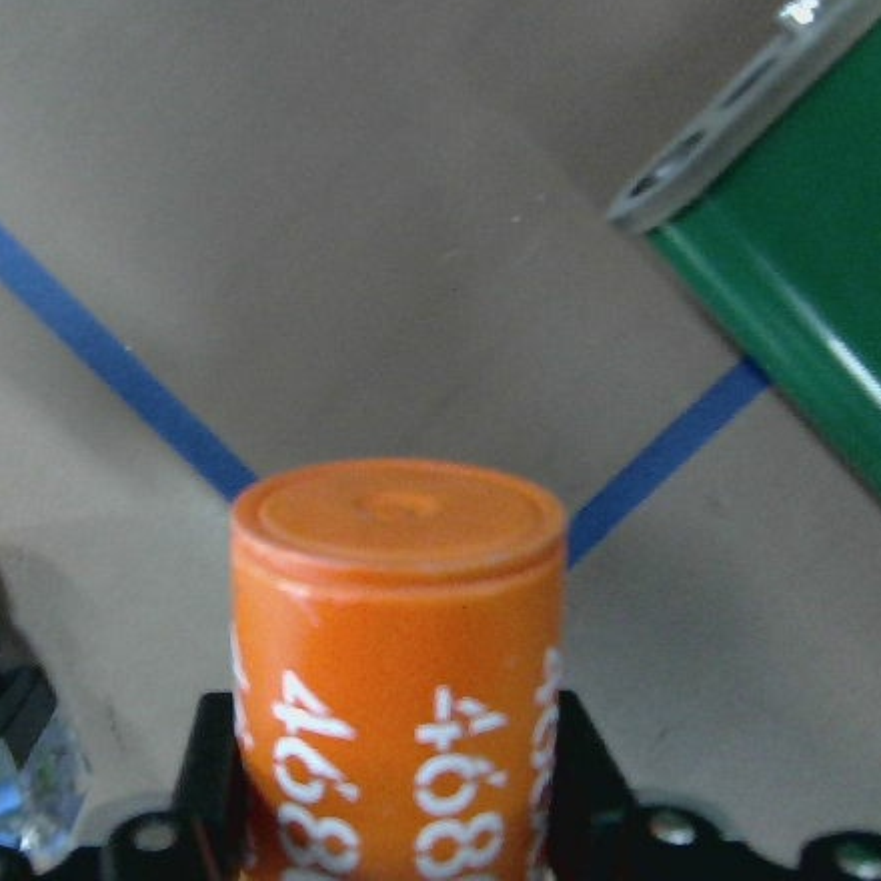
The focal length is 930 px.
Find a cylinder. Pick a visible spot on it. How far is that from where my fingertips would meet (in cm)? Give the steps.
Where the fingertips would meet: at (395, 736), depth ≈ 16.0 cm
Cylinder: at (401, 581), depth ≈ 11.5 cm
Ahead = object depth − fingertip depth = 11.5 − 16.0 = -4.5 cm
Right of the fingertips ≈ -0.3 cm
Down from the fingertips ≈ -3.6 cm
Total distance = √(ahead² + right² + down²) = √((-4.5)² + (-0.3)² + (-3.6)²) = 5.8 cm
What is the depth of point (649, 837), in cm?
11.0
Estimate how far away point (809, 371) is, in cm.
16.7
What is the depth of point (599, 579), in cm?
24.3
